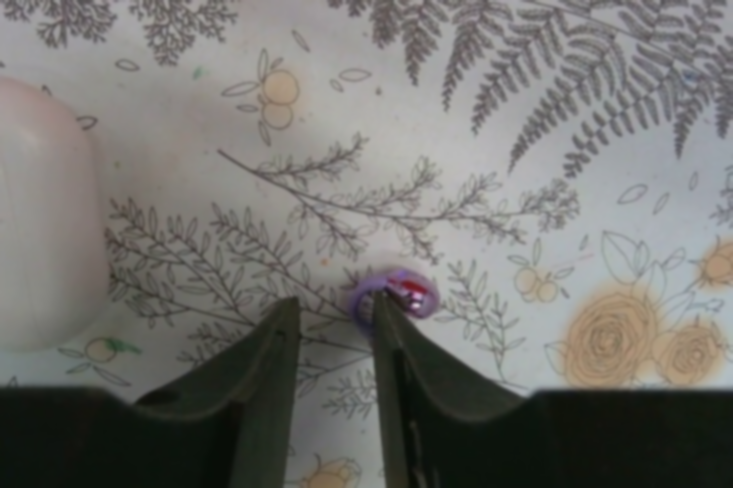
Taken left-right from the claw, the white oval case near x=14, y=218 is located 0.07 meters to the left.
